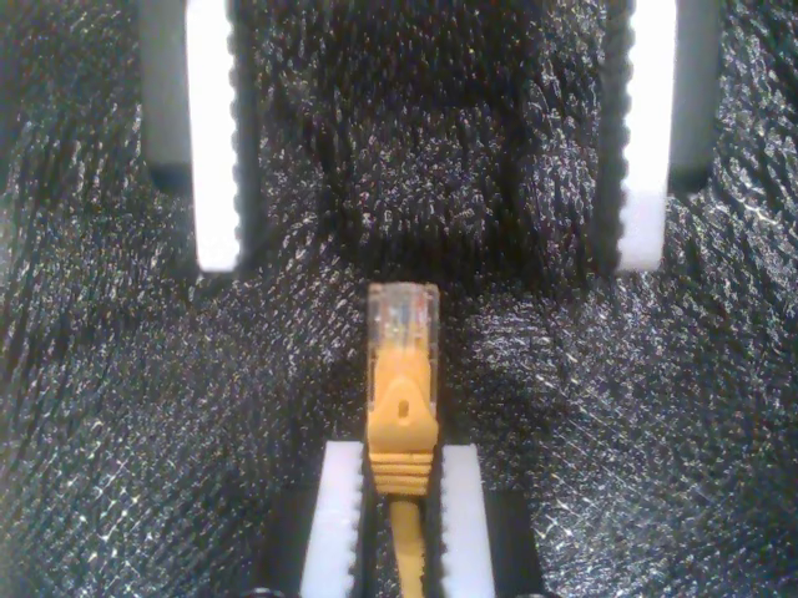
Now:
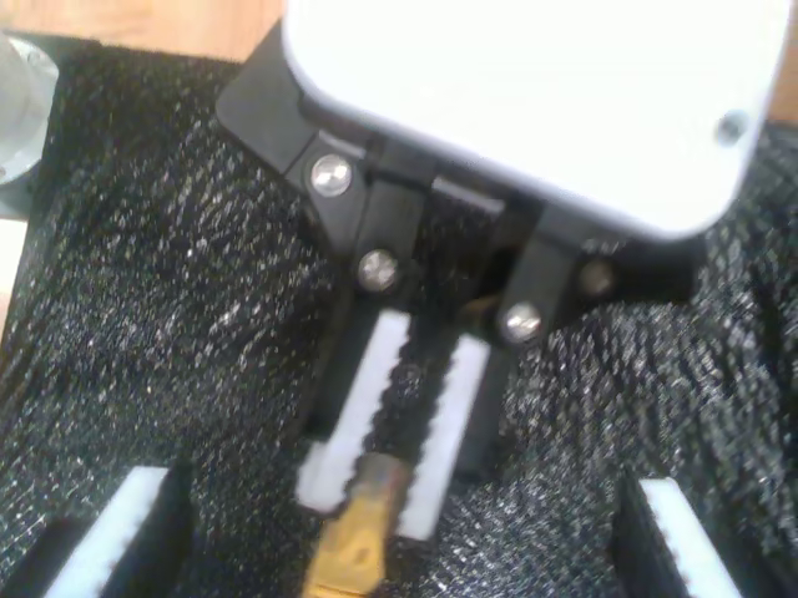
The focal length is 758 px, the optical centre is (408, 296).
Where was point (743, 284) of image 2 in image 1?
[770, 81]
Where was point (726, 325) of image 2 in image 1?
[758, 132]
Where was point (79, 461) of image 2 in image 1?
[96, 419]
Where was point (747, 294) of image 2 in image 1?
[777, 91]
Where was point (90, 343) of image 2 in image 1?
[79, 298]
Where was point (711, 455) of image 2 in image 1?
[764, 279]
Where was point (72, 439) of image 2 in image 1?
[85, 398]
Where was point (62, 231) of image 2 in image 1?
[25, 189]
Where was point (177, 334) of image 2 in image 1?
[165, 271]
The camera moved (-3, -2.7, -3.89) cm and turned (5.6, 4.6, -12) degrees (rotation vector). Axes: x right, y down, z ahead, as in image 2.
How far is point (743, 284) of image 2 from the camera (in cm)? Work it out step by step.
Match in image 1: (770, 81)
Lens distortion: small
Without the rotation = (770, 81) rotated by (-5.6, -4.6, 12) degrees = (720, 234)
Disparity in y = 234 - 284 = -50 px
Pixels from centre = 234 - 296 = -62 px
Depth = (focal length × move down - pixels from centre × move ahead) / disparity = (758 × (-2.7) - (-62) × (-3.89)) / (-50) = (-2046.6 - 241.18) / (-50) = -2287.78 / (-50) = 45.8 cm
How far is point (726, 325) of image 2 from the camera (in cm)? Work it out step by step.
Match in image 1: (758, 132)
Lens distortion: small
Without the rotation = (758, 132) rotated by (-5.6, -4.6, 12) degrees = (701, 278)
Disparity in y = 278 - 325 = -47 px
Pixels from centre = 278 - 296 = -18 px
Depth = (focal length × move down - pixels from centre × move ahead) / disparity = (758 × (-2.7) - (-18) × (-3.89)) / (-47) = (-2046.6 - 70.02) / (-47) = -2116.62 / (-47) = 45.0 cm
